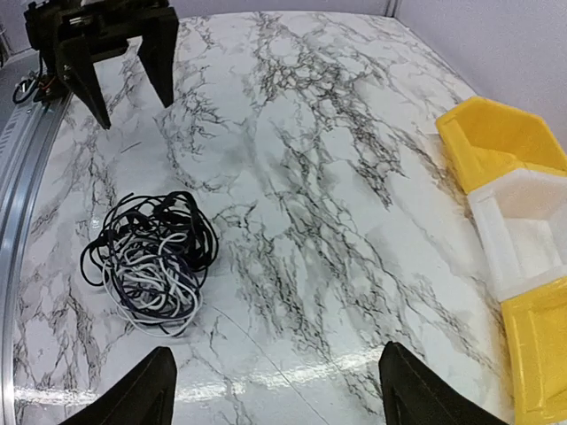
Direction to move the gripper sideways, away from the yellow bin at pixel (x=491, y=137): left.
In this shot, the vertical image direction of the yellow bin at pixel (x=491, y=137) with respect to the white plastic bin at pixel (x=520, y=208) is up.
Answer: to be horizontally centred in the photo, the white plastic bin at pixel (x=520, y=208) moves left.
